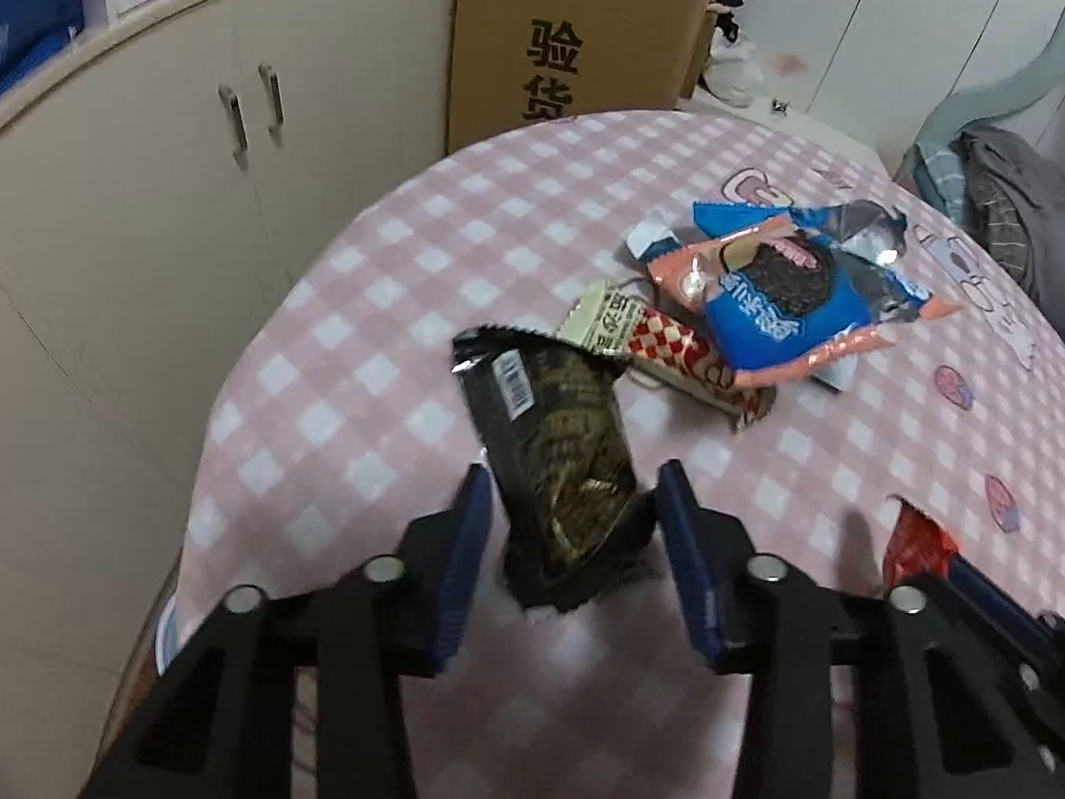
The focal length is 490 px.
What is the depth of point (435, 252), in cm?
17.8
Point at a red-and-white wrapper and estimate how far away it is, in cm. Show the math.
Pixel: (613, 323)
Opposite edges: (576, 306), (773, 400)
Size in pixels = sqrt((773 - 576)^2 + (400 - 306)^2) = 218 px
Physical size ≈ 7.4 cm
Depth = focal length * physical size / size in pixels = 490 * 7.4 / 218 = 16.6 cm
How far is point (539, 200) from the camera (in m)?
0.209
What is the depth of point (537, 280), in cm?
17.9
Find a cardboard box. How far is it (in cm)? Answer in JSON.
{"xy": [578, 9], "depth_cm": 70.0}
